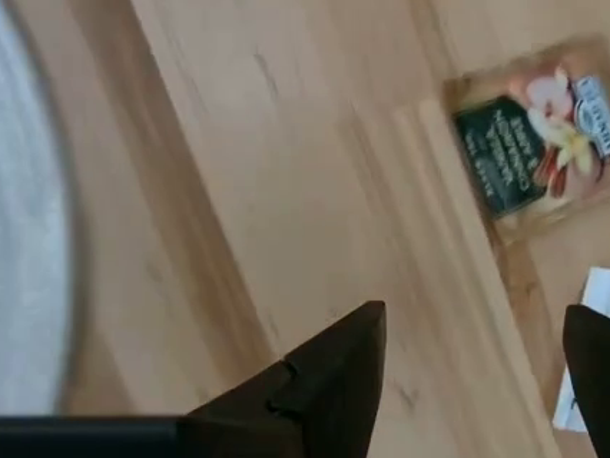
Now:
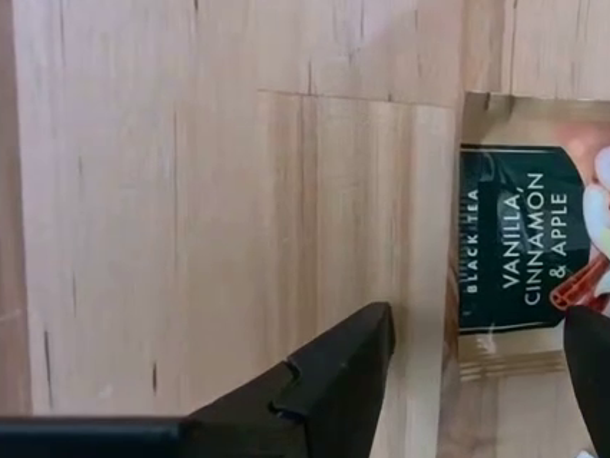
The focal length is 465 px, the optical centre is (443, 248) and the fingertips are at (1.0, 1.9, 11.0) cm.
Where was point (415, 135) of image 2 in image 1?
[423, 120]
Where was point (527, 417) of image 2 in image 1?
[550, 260]
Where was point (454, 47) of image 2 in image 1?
[424, 63]
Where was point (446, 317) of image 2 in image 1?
[483, 216]
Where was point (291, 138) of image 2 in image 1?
[356, 146]
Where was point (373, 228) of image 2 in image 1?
[421, 183]
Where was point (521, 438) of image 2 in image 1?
[552, 273]
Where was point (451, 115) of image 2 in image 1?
[438, 100]
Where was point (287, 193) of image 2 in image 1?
[368, 179]
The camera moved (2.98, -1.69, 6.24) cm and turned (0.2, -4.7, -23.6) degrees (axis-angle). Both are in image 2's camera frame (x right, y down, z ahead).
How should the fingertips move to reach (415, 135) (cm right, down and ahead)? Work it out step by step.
Match in image 1: (423, 120)
Lens distortion: small
With the camera's turn undone = (423, 120) rotated by (-0.2, 4.7, 23.6) degrees = (513, 132)
Shift in x = 513 − 415 = 98 px
Pixels from centre = 513 − 443 = 70 px
Depth = (focal length × move right − pixels from centre × move ahead) / shift = (465 × 2.98 − 70 × 6.24) / 98 = (1385.7 − 436.8) / 98 = 948.9 / 98 = 9.7 cm
Right of the camera = (x − centre x) × depth / focal length = (415 − 443) × 9.7 / 465 = -0.6 cm
Down from the camera = (y − centre y) × depth / focal length = (135 − 248) × 9.7 / 465 = -2.4 cm
Offset = (right, down, depth) − fingertips = (-0.6, -2.4, 9.7) − (1.0, 1.9, 11.0) = (-1.6, -4.3, -1.3) cm
If I closed now, would that point be between the fingertips? no
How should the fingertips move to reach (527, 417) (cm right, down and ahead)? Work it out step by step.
Match in image 1: (550, 260)
Lens distortion: small
With the camera's turn undone = (550, 260) rotated by (-0.2, 4.7, 23.6) degrees = (575, 312)
Shift in y = 312 − 417 = -105 px
Pixels from centre = 312 − 248 = 64 px
Depth = (focal length × move down − pixels from centre × move ahead) / shift = (465 × (-1.69) − 64 × 6.24) / (-105) = (-785.85 − 399.36) / (-105) = -1185.21 / (-105) = 11.3 cm
Right of the camera = (x − centre x) × depth / focal length = (527 − 443) × 11.3 / 465 = 2.0 cm
Down from the camera = (y − centre y) × depth / focal length = (417 − 248) × 11.3 / 465 = 4.1 cm
Offset = (right, down, depth) − fingertips = (2.0, 4.1, 11.3) − (1.0, 1.9, 11.0) = (1.0, 2.2, 0.3) cm
If I closed now, would that point be between the fingertips? no
